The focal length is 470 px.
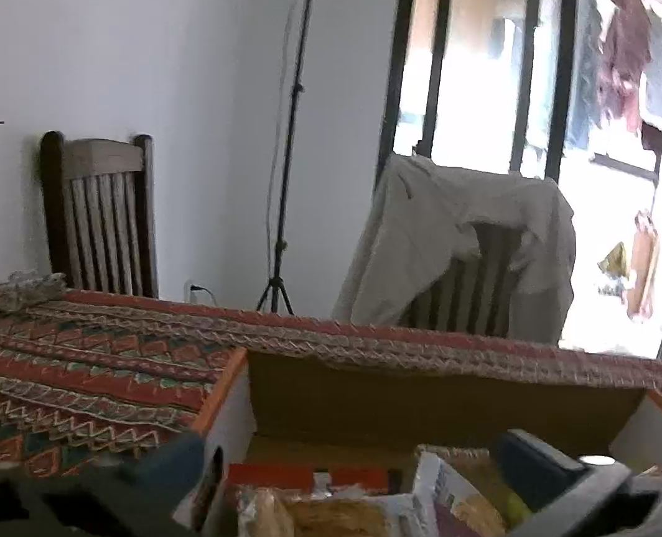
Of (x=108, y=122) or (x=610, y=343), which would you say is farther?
(x=610, y=343)

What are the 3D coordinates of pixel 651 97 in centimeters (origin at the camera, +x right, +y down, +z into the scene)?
(204.5, -119.0, 236.3)

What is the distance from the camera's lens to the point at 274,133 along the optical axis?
1772 mm

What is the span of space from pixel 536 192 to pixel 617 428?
2.748ft

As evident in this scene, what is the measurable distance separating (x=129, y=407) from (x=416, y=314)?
88.8cm

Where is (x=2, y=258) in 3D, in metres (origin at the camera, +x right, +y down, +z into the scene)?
(-0.521, -0.032, 0.604)

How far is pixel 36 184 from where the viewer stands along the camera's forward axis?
674 millimetres

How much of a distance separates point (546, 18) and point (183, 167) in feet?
5.582

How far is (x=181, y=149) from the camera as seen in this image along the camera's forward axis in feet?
4.359

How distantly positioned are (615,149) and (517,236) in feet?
9.173

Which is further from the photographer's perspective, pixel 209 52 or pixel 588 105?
pixel 588 105

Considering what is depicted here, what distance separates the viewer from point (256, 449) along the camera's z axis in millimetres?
311

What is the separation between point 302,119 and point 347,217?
43.6 cm

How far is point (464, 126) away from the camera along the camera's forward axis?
1908 millimetres

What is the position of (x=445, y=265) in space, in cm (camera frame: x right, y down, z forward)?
(27.4, -1.1, 109.6)

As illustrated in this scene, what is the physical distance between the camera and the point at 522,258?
1.062 meters

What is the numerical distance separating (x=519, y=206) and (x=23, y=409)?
1061mm

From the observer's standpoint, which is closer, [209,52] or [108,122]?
[108,122]

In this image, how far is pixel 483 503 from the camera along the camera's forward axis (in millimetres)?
227

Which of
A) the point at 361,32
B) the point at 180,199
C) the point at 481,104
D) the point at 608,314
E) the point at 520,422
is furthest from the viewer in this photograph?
the point at 608,314

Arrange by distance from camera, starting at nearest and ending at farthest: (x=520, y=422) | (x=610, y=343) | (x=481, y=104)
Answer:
(x=520, y=422), (x=481, y=104), (x=610, y=343)

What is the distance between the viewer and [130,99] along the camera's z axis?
963mm

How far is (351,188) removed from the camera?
1.848m
